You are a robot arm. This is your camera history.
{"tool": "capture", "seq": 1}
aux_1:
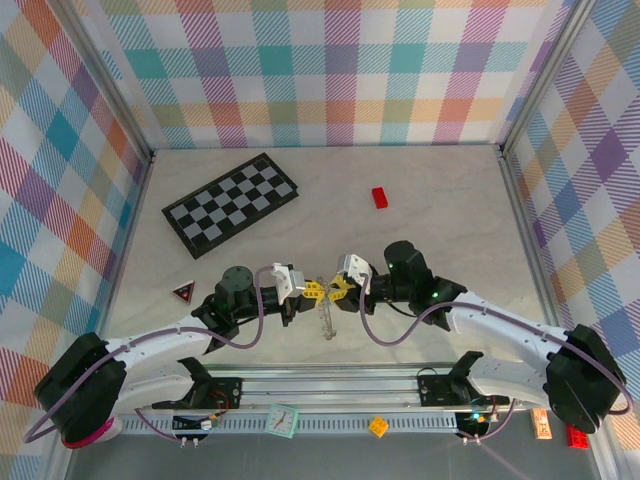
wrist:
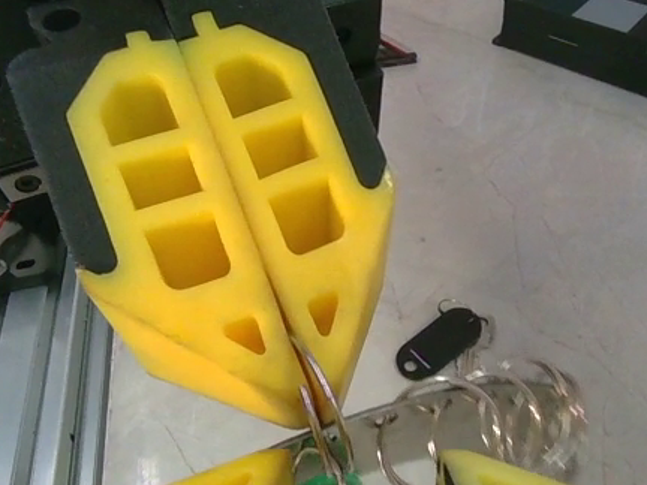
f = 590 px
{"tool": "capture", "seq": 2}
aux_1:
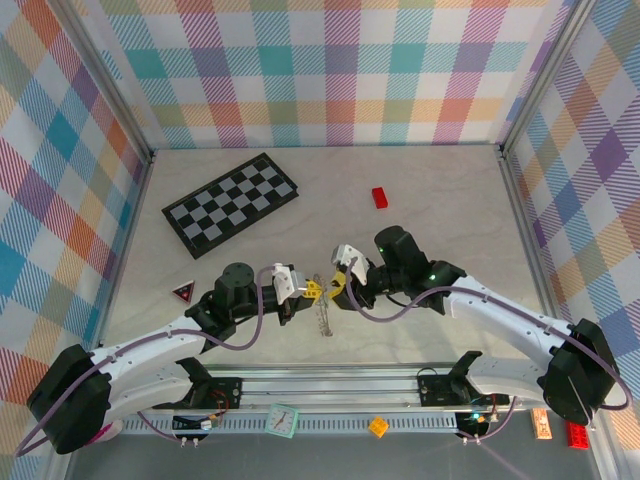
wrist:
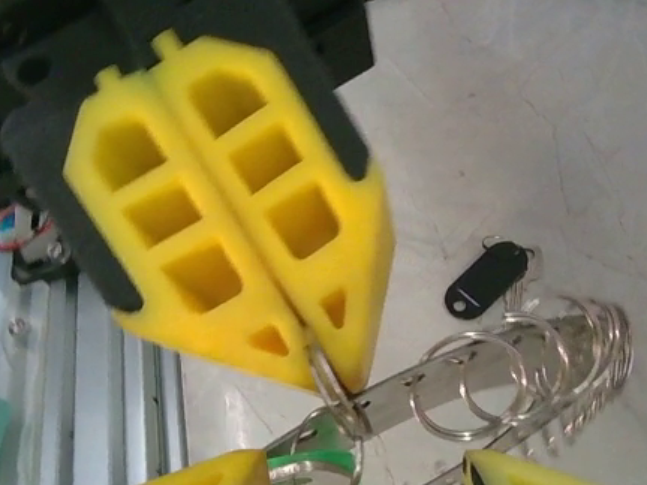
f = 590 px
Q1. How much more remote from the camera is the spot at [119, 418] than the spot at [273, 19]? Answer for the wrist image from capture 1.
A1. roughly 18.4 cm

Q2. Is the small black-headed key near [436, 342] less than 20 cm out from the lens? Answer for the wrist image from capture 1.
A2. no

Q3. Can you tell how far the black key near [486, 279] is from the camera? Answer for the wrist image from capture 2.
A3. roughly 28.7 cm

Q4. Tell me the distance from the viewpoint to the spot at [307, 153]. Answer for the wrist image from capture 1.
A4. roughly 9.8 cm

